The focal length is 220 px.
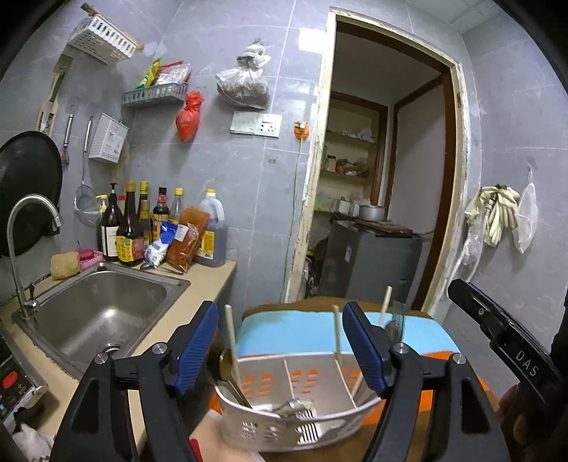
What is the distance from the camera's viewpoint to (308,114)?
0.673 meters

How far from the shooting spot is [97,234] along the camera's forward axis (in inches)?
22.90

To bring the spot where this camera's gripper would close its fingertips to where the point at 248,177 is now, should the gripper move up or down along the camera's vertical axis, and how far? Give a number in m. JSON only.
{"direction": "up", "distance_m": 0.279}

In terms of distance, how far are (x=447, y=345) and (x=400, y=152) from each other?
173.0cm

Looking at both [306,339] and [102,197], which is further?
[102,197]

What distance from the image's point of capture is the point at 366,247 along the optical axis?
1163 mm

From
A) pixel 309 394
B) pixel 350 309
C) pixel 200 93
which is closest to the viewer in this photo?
pixel 350 309

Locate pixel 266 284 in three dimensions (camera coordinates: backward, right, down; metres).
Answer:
(-0.833, -0.053, 0.140)

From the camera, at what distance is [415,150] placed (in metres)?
1.343

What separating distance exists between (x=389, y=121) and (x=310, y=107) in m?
1.595

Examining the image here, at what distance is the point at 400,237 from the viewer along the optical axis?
47.03 inches

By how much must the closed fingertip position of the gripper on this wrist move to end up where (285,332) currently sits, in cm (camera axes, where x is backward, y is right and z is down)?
(-28.8, 1.0, 13.5)

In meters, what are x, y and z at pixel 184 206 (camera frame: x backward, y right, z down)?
(-0.752, -0.357, -0.155)

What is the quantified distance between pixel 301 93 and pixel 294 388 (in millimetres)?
845

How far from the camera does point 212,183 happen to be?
73.4 cm

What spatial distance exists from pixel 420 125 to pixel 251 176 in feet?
4.748

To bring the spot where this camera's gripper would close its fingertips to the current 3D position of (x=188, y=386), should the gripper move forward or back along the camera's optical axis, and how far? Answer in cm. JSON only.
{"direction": "back", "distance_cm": 6.4}

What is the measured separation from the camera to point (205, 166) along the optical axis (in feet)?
2.353

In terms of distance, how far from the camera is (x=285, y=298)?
33.51 inches

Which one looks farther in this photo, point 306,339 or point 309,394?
point 306,339

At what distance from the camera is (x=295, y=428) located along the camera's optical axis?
0.144 meters

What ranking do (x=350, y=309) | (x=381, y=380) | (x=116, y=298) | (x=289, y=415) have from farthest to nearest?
(x=116, y=298), (x=289, y=415), (x=350, y=309), (x=381, y=380)

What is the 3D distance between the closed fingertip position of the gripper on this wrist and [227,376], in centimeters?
9.0

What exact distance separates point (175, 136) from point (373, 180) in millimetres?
1801

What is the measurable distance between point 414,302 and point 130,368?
125.4 cm

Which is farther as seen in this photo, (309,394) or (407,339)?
(407,339)

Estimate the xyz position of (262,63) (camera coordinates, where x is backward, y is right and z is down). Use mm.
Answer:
(-550, -60, -634)
